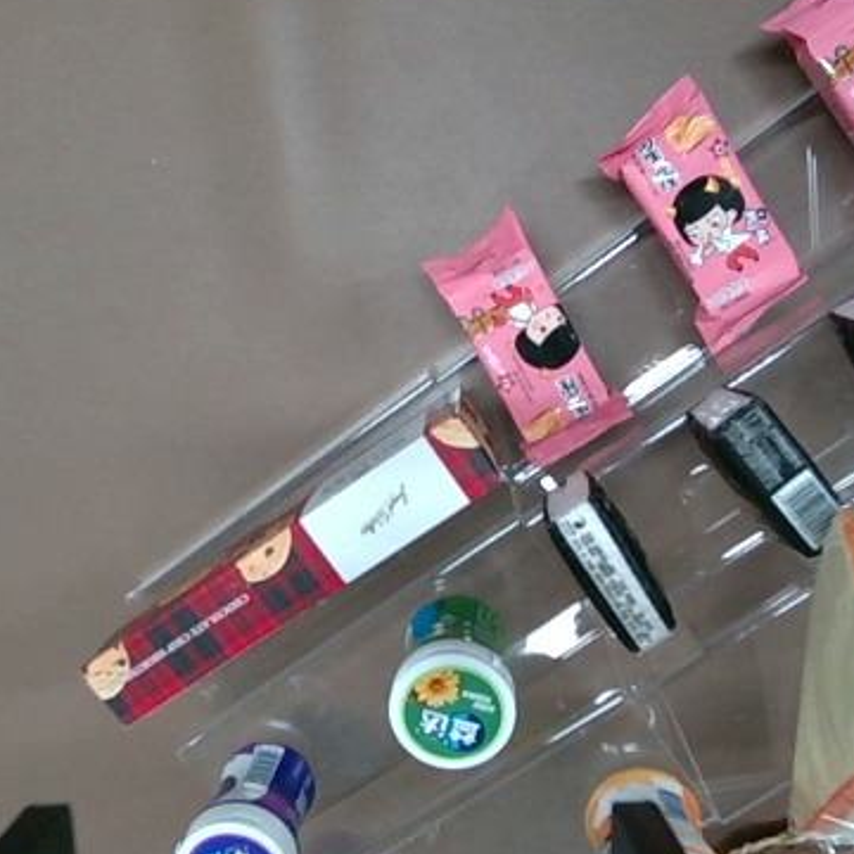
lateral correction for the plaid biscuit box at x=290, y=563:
left
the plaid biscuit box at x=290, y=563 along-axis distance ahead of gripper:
29 cm
